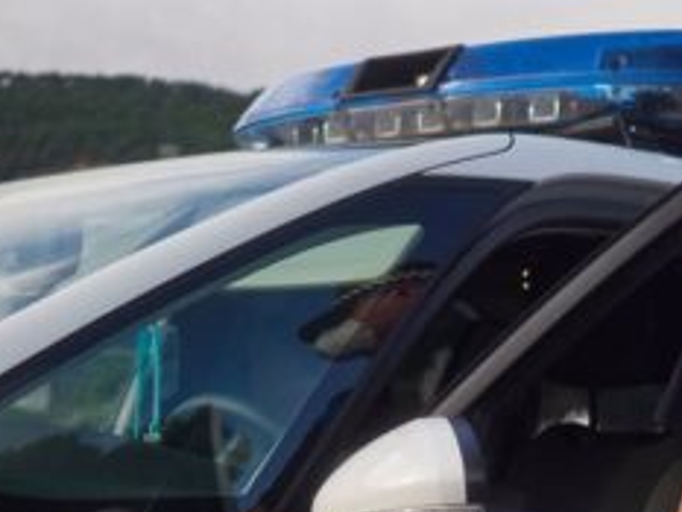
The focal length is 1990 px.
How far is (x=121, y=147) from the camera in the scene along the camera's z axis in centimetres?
5133

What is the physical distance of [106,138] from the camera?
170 feet

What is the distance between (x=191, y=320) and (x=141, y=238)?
15cm

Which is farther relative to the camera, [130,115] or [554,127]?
[130,115]

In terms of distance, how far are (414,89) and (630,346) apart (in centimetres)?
54

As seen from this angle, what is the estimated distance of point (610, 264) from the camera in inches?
79.0

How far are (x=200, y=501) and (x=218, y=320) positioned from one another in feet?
0.84

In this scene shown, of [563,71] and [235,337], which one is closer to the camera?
[235,337]

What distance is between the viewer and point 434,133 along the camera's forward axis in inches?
122

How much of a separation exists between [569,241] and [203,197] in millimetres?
693

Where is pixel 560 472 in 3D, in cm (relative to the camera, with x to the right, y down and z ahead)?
(31, 30, 277)

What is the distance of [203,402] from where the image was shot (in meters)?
2.21

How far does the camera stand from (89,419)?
2025 mm

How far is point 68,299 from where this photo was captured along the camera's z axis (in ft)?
6.64

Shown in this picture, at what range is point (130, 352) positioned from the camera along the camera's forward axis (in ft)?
6.85

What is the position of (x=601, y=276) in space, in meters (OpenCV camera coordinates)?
(0.26, 0.02, 2.00)

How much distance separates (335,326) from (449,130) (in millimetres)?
771

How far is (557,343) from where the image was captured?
6.52 ft

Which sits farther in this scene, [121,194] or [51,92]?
[51,92]

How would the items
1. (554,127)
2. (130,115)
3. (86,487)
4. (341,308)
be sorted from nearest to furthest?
1. (86,487)
2. (341,308)
3. (554,127)
4. (130,115)

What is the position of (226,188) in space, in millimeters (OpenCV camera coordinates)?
(-136, -81, 2417)

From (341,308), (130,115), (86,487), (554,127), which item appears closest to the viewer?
(86,487)

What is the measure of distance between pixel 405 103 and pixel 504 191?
57 cm
